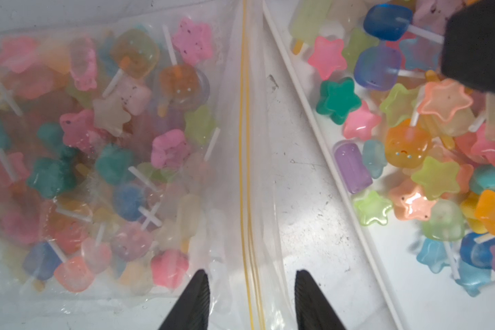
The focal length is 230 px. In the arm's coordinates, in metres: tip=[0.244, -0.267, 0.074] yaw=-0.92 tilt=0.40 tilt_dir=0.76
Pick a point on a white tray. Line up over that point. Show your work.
White tray: at (446, 306)
Spot straight below the gripper: (260, 229)
Offset right in the image ≈ 0.120 m
Offset up in the image ≈ -0.046 m
Image right, in the arm's axes = (cos(yaw), sin(yaw)) = (cos(-0.92), sin(-0.92)) = (0.606, -0.796)
Image up, in the arm's axes = (-sin(yaw), cos(yaw)) = (0.796, 0.606)
Move = offset right × image right + offset up × image up = 0.120 × (0.606, -0.796) + (-0.046) × (0.796, 0.606) = (0.036, -0.123) m
Target = tip + move = (0.244, -0.267) + (0.036, -0.123) = (0.280, -0.390) m
Distance to move = √(0.036² + (-0.123)²) = 0.128 m
Lined up already (within 0.02 m)? 0.128 ≥ 0.02, so no
